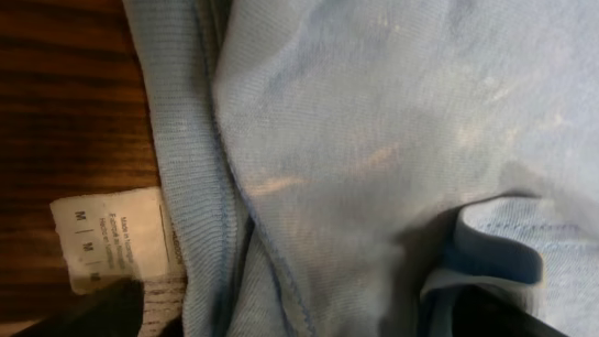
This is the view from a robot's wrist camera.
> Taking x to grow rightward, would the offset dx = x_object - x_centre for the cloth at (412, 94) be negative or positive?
Positive
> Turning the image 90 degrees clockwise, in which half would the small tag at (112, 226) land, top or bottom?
Top
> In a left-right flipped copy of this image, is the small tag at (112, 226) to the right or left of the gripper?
Right
